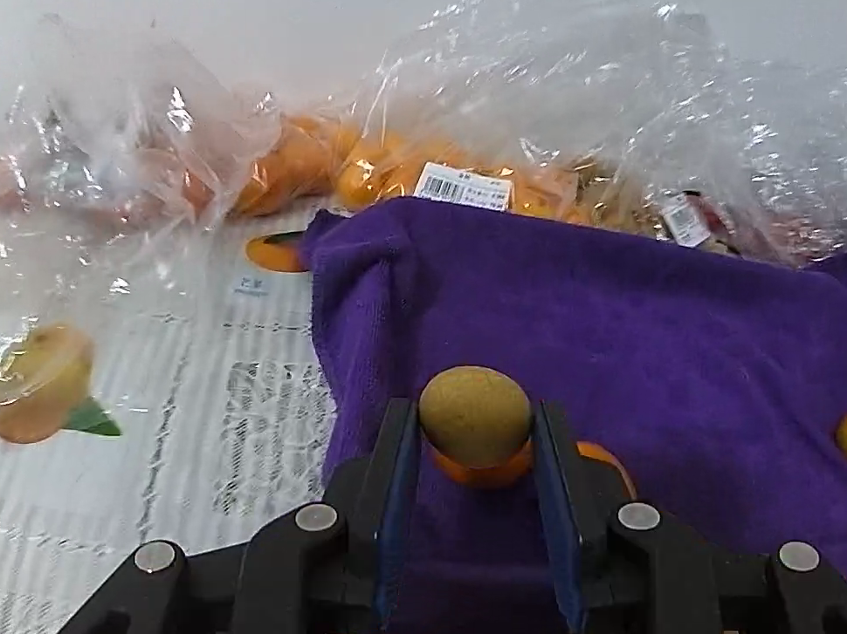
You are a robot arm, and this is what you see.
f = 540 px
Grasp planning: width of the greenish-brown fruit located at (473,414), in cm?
roughly 2.4 centimetres

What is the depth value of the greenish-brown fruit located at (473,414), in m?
0.115 metres from the camera.

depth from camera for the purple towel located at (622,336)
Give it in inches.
Looks like 11.2 inches.

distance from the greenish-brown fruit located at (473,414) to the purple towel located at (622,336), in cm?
Straight line: 18.7 centimetres.

